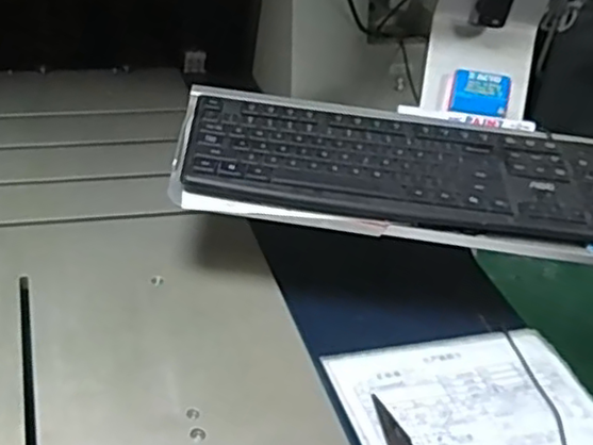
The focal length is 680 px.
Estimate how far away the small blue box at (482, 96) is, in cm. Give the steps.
Endpoints: (450, 89), (509, 98)
Real span ≈ 6.3 cm
Span in pixels = √((509 - 450)² + (98 - 89)²) = 60 px
Depth = focal length × real span / span in pixels = 680 × 6.3 / 60 = 71.4 cm
